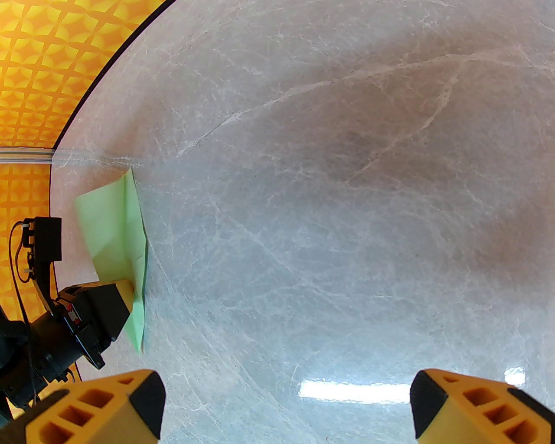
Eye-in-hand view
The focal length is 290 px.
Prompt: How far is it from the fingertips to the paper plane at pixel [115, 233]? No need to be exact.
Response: 28 centimetres

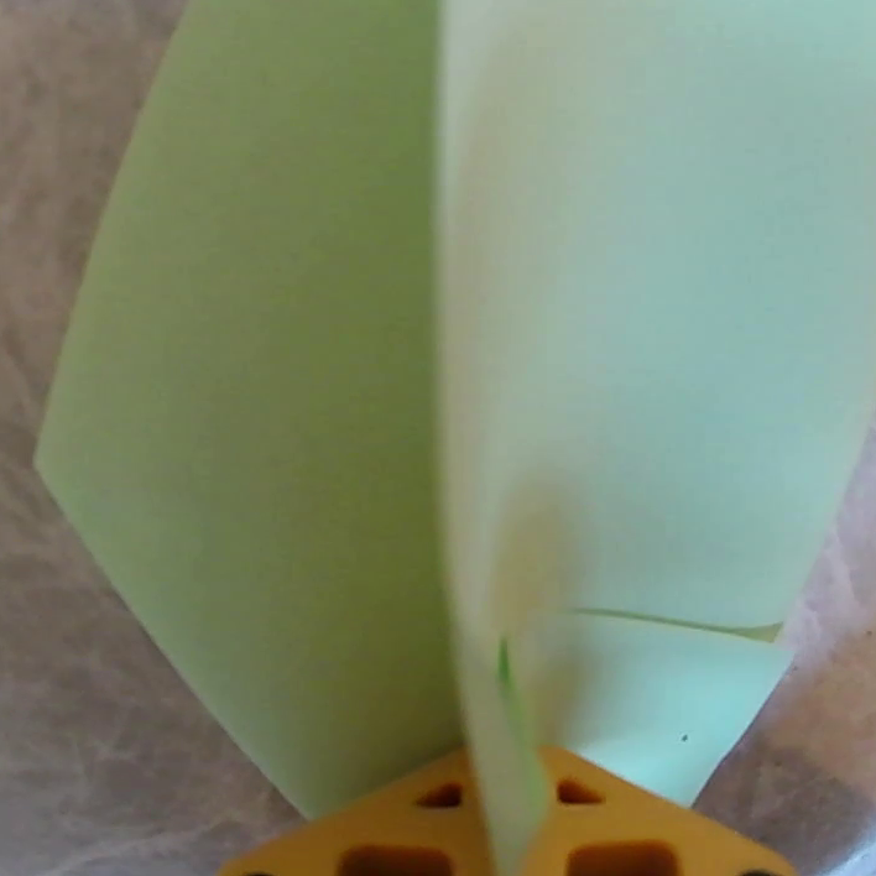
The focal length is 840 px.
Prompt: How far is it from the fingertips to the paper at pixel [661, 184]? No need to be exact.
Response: 7 centimetres

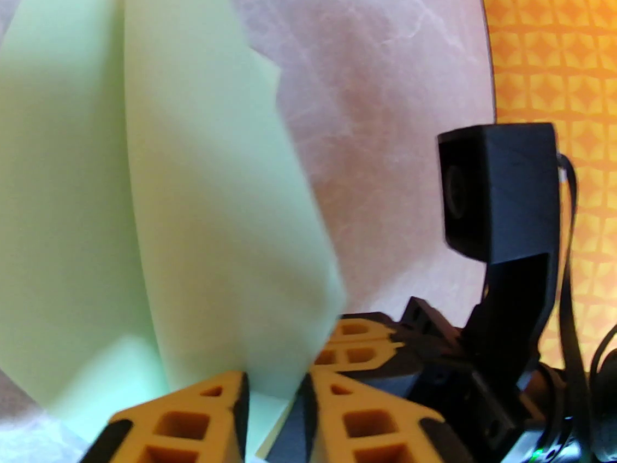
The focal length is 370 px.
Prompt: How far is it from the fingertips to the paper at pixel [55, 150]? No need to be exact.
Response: 8 centimetres

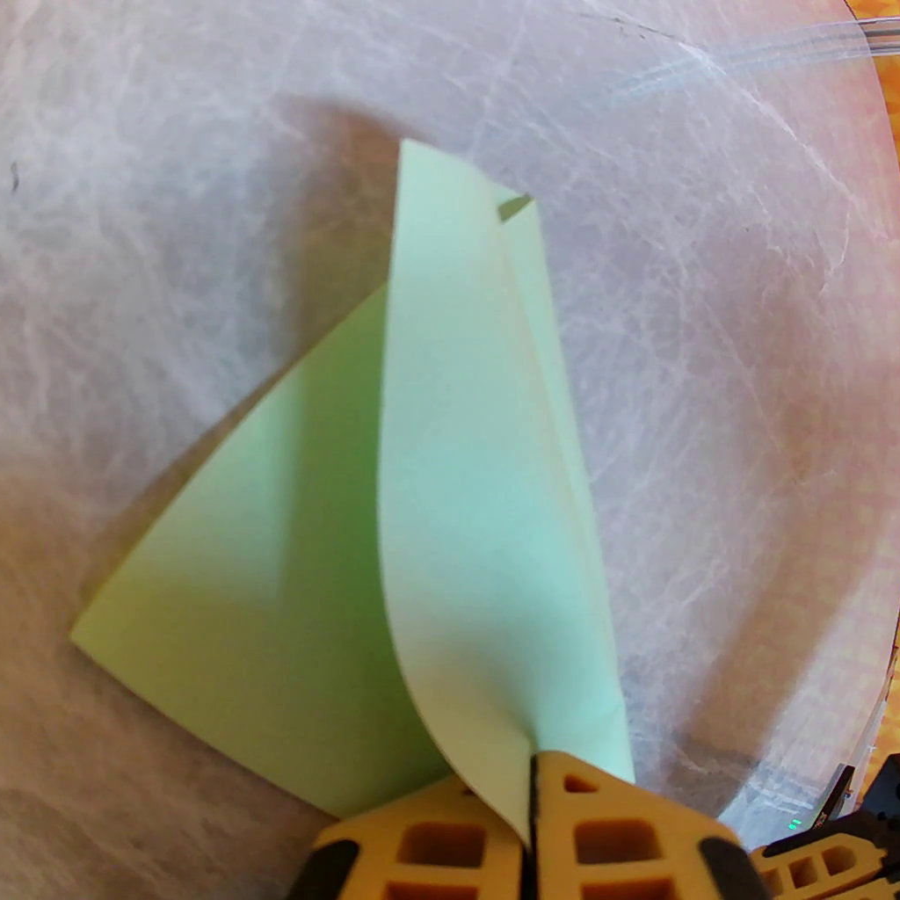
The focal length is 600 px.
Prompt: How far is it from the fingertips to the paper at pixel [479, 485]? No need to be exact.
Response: 4 centimetres

